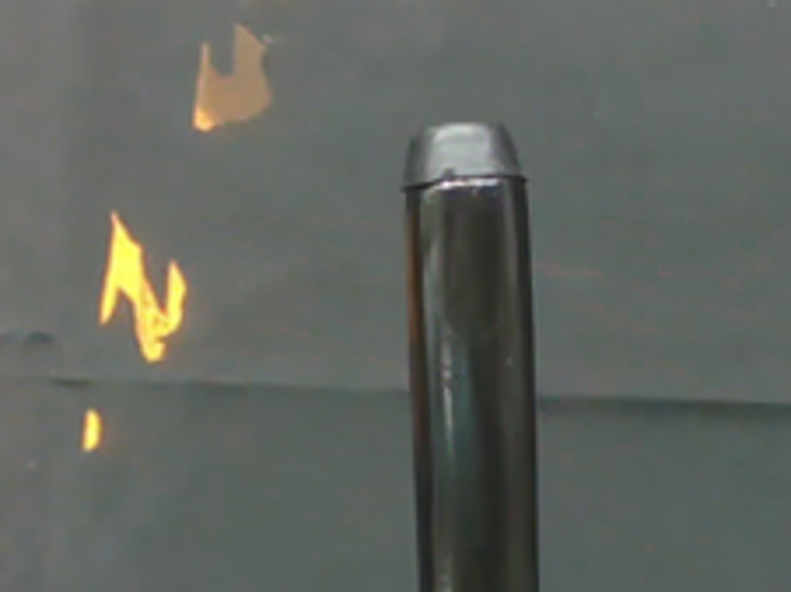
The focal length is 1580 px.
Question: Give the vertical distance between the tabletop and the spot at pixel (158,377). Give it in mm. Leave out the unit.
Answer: 0

